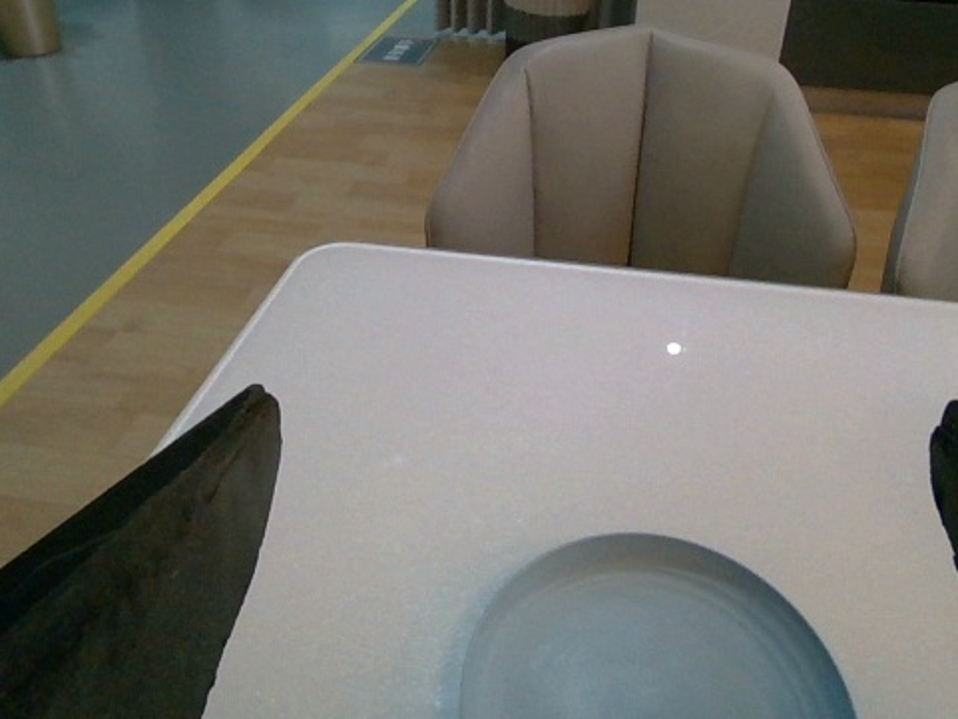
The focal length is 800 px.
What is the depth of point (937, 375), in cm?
67.3
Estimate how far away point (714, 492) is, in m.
0.548
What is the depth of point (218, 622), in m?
0.086
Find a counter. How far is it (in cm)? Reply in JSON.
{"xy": [692, 381], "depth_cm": 66.0}
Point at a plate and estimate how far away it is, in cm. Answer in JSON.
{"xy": [660, 640], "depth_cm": 43.8}
